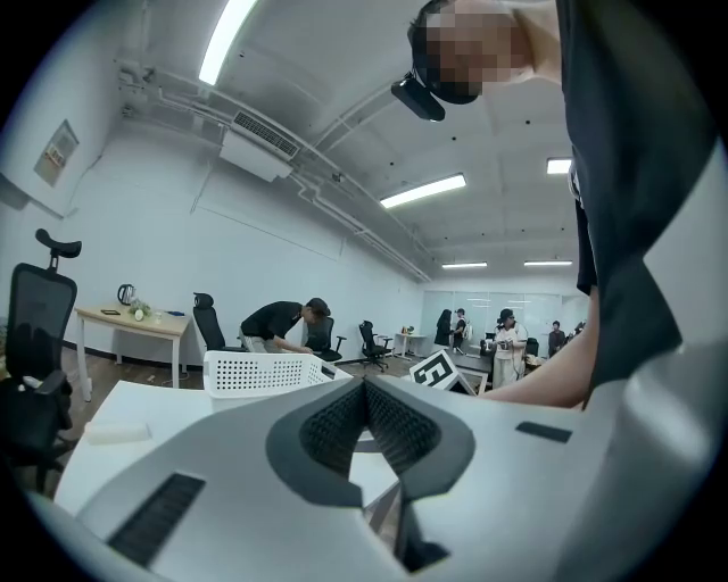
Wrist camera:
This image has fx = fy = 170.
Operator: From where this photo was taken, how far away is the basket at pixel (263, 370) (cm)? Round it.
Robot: Roughly 48 cm from the viewpoint.
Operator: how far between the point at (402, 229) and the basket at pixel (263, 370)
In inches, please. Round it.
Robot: roughly 179 in
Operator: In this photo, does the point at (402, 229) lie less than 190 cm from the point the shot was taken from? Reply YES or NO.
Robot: NO
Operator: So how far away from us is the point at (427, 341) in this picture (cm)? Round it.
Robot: Somewhere near 544 cm.
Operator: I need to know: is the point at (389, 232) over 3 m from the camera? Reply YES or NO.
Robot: YES
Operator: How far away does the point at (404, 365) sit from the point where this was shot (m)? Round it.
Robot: That's 4.00 m.
